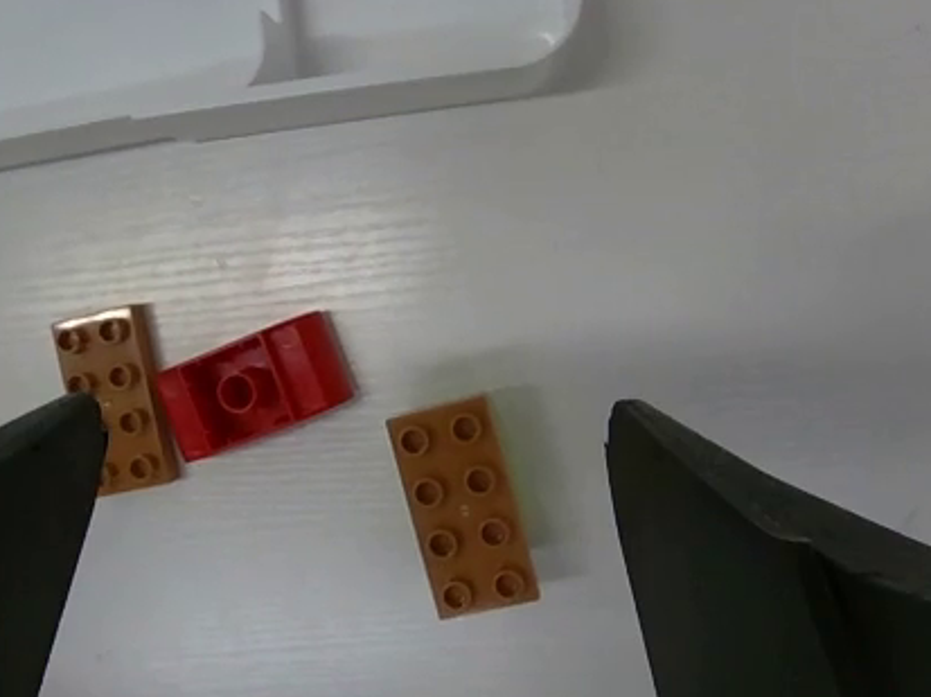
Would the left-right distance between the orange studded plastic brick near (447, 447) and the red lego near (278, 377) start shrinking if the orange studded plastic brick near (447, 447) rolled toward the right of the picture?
no
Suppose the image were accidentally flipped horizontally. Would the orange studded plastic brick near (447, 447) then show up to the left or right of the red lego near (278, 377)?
left
